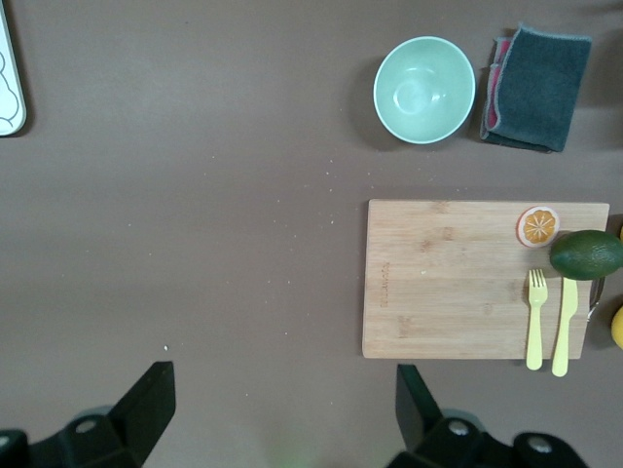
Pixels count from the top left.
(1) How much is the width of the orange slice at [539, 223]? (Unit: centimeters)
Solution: Maybe 5.7 cm.
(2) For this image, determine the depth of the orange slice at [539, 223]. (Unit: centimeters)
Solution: 50.9 cm from the camera.
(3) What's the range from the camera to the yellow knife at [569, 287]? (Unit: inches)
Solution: Maybe 20.9 in.
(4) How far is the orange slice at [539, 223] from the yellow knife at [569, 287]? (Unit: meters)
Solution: My estimate is 0.108 m.
